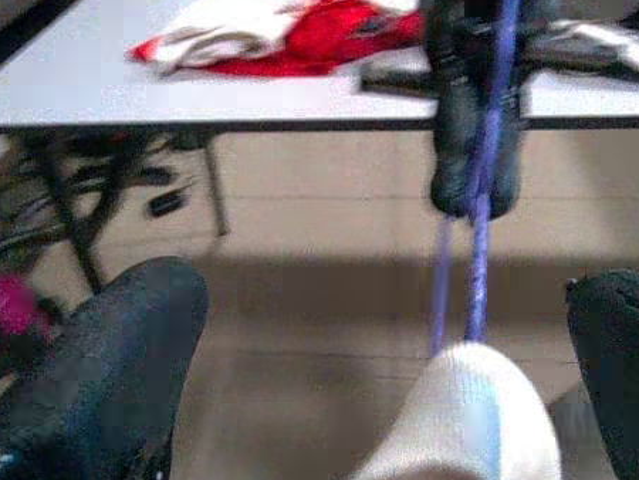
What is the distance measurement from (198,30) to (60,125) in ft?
0.63

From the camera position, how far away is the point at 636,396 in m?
0.08

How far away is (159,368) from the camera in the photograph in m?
0.08

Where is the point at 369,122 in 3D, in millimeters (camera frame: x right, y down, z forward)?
(51, -118, 588)

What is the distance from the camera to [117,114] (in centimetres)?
62.5

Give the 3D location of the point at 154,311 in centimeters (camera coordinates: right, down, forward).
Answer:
(-2.3, 1.0, 7.8)

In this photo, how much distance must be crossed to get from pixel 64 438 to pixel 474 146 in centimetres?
20.9

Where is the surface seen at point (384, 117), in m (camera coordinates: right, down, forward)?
(0.065, -0.123, 0.584)

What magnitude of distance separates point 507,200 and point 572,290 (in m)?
0.15

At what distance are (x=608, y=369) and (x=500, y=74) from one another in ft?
0.63

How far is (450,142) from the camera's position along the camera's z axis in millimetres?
240

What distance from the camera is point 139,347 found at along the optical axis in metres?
0.07

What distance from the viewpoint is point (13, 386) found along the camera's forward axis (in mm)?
63

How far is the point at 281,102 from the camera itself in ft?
2.03

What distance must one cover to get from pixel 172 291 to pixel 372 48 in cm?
65.6

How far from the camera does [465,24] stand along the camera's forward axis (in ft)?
0.85

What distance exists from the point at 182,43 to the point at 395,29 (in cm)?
25.2

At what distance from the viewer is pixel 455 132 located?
0.791 ft
